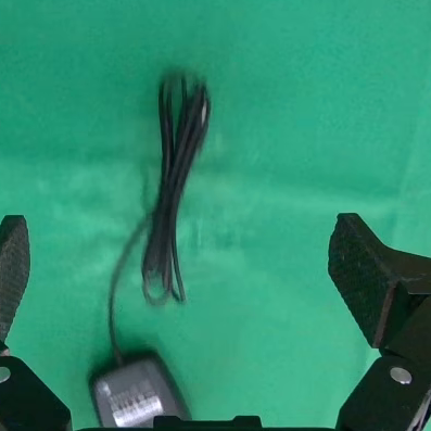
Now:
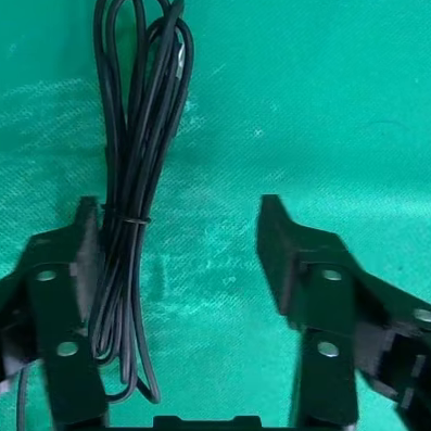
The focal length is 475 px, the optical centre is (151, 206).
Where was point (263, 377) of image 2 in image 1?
[257, 303]
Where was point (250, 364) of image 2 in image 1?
[249, 293]
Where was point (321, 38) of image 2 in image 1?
[294, 105]
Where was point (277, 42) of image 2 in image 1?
[268, 106]
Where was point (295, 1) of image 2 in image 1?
[279, 85]
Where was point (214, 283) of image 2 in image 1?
[229, 240]
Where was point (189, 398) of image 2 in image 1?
[212, 311]
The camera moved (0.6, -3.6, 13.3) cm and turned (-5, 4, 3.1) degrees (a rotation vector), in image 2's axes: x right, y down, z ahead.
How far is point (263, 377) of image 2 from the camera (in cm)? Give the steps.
In image 1: (257, 303)
Lens distortion: small
Without the rotation = (257, 303) rotated by (5, -4, -3.1) degrees = (225, 255)
Parallax in y = 255 - 377 = -122 px
Pixels from centre = 255 - 206 = 49 px
Depth = (focal length * move down - pixels from centre * move ahead) / parallax = (475 * (-3.6) - 49 * 13.3) / (-122) = (-1710 - 651.7) / (-122) = -2361.7 / (-122) = 19.4 cm
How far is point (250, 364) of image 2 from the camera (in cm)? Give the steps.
In image 1: (249, 293)
Lens distortion: small
Without the rotation = (249, 293) rotated by (5, -4, -3.1) degrees = (217, 246)
Parallax in y = 246 - 364 = -118 px
Pixels from centre = 246 - 206 = 40 px
Depth = (focal length * move down - pixels from centre * move ahead) / parallax = (475 * (-3.6) - 40 * 13.3) / (-118) = (-1710 - 532) / (-118) = -2242 / (-118) = 19.0 cm
